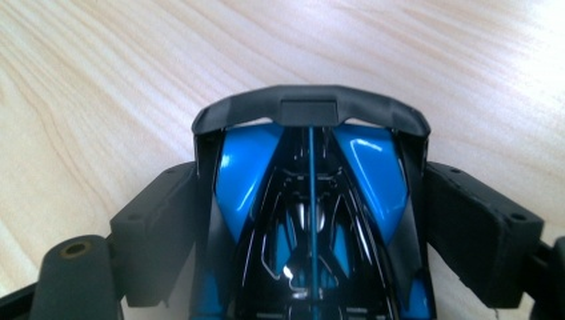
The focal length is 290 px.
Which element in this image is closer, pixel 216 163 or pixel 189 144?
pixel 216 163

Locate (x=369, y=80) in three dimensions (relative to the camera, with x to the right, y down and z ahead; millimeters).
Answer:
(41, -37, 132)

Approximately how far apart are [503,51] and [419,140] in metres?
0.105

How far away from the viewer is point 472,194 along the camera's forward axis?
7.0 centimetres

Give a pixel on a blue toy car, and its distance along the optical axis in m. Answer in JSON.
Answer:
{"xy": [309, 219], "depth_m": 0.073}

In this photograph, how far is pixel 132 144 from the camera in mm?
120

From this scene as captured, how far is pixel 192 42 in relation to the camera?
14.4 cm

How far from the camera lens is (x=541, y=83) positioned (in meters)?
0.130

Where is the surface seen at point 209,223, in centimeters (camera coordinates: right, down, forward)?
(-1.8, 1.6, 7.2)

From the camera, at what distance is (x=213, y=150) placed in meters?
0.077

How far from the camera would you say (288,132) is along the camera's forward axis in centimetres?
7.7

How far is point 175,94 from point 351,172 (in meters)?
0.094

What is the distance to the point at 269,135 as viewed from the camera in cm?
7.7

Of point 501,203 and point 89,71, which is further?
point 89,71

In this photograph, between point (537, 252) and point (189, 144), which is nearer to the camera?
point (537, 252)

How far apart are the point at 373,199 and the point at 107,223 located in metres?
0.095

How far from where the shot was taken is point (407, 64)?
136 millimetres

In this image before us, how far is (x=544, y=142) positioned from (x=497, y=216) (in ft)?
0.280
